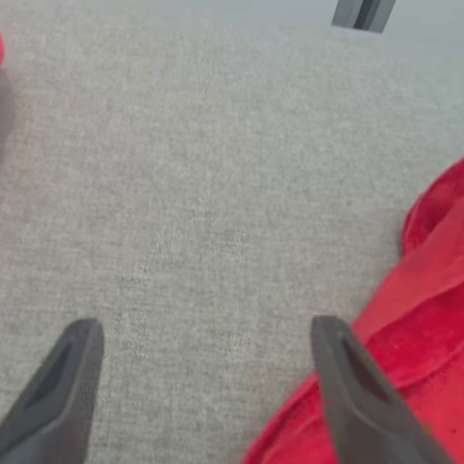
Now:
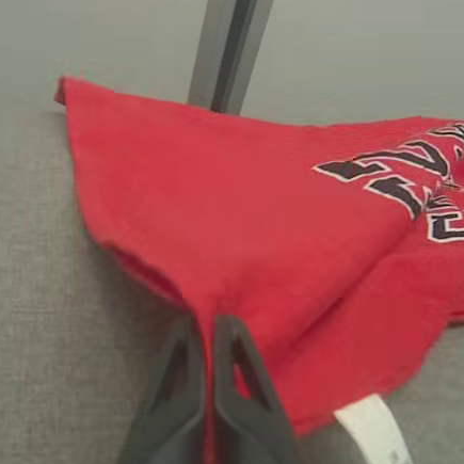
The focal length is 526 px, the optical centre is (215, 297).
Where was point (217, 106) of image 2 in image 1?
[363, 14]
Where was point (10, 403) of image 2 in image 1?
[253, 199]
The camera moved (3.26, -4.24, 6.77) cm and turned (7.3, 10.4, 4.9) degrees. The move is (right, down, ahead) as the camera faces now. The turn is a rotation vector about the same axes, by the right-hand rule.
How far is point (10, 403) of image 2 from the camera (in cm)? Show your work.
In image 1: (253, 199)
Lens distortion: small
With the camera's turn undone = (253, 199) rotated by (-7.3, -10.4, -4.9) degrees = (152, 268)
Disparity in x = 152 - 10 = 142 px
Pixels from centre = 152 - 215 = -63 px
Depth = (focal length × move right - pixels from centre × move ahead) / disparity = (526 × 3.26 - (-63) × 6.77) / 142 = (1714.76 - (-426.51)) / 142 = 2141.27 / 142 = 15.1 cm
